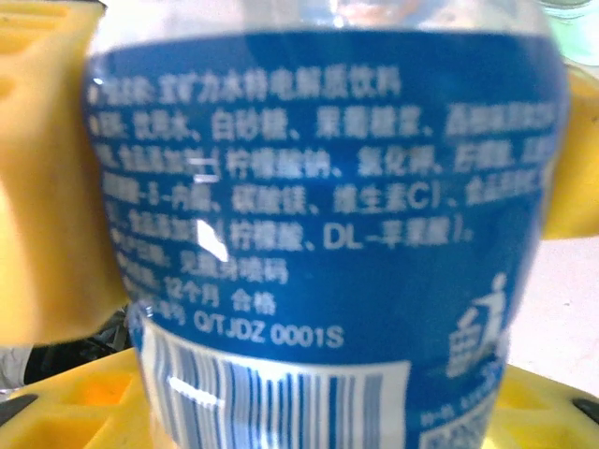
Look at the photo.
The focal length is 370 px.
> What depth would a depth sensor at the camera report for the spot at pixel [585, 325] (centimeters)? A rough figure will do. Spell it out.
thirty-three centimetres
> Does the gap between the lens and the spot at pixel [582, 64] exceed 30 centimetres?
yes
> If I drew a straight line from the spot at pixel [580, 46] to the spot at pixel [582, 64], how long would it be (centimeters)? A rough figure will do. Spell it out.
three centimetres
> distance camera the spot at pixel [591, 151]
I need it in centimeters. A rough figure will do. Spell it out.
five centimetres
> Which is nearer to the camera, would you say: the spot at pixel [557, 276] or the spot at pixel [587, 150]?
the spot at pixel [587, 150]
